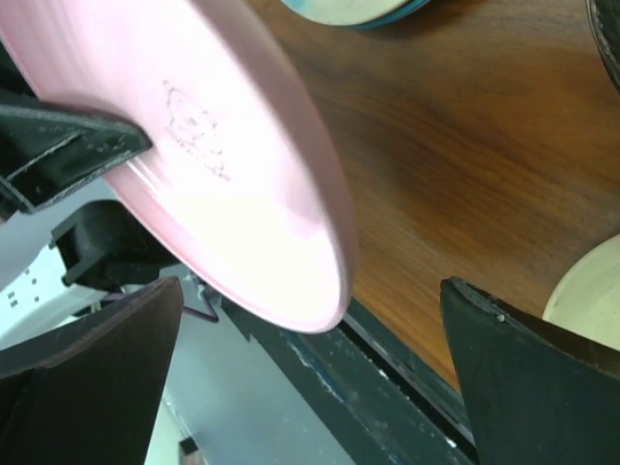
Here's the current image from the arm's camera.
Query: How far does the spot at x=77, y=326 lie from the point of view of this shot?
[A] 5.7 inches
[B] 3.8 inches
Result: [B] 3.8 inches
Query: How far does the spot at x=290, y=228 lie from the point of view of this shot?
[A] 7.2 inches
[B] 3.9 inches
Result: [A] 7.2 inches
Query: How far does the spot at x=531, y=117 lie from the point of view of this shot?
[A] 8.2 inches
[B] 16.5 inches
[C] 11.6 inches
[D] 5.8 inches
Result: [A] 8.2 inches
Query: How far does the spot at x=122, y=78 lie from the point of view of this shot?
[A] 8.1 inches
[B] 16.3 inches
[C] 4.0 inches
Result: [A] 8.1 inches
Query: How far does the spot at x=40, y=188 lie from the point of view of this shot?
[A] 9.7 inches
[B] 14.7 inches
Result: [A] 9.7 inches
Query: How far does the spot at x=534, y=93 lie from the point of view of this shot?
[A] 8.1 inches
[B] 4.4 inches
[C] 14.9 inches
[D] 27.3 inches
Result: [A] 8.1 inches
